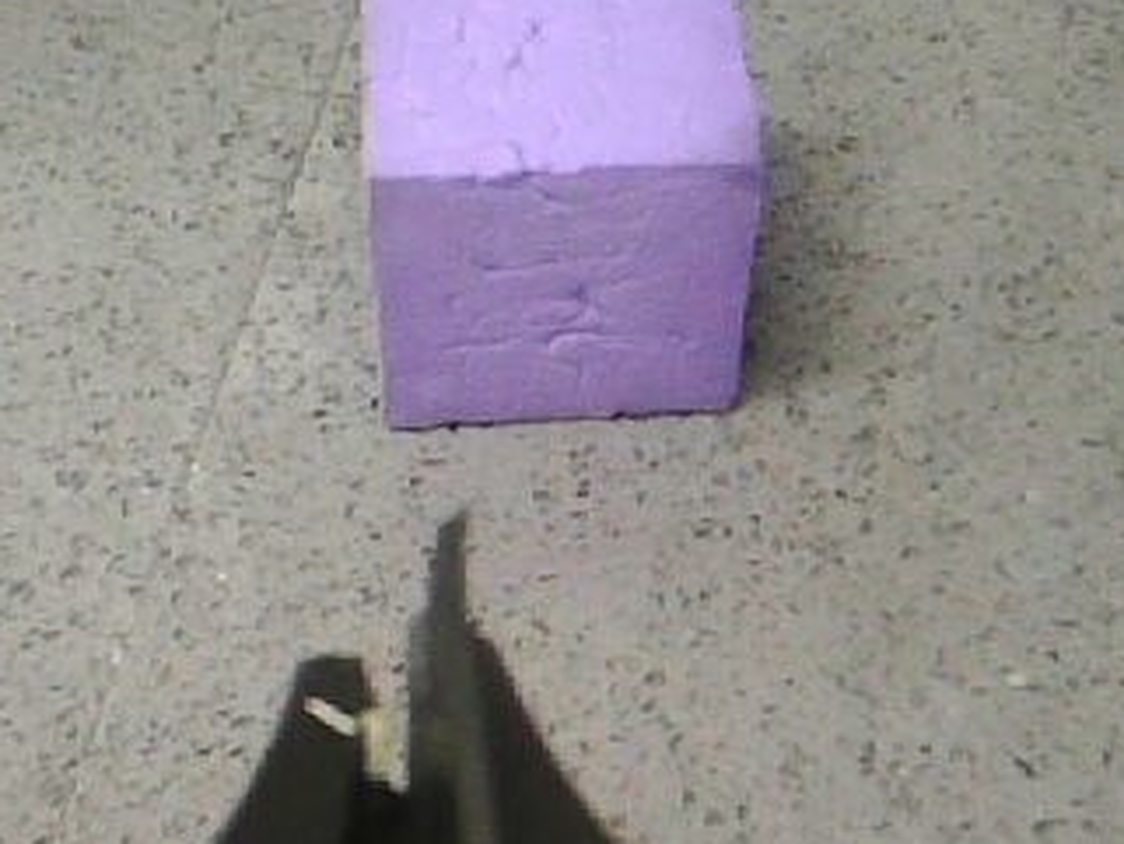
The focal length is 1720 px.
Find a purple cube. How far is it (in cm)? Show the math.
Pixel: (565, 124)
Opposite edges: (370, 178), (758, 156)
Span in pixels = √((758 - 370)² + (178 - 156)²) = 389 px
Real span ≈ 5.6 cm
Depth = focal length × real span / span in pixels = 1720 × 5.6 / 389 = 24.8 cm
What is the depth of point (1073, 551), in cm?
26.6
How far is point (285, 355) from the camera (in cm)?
30.4
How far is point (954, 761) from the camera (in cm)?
24.5
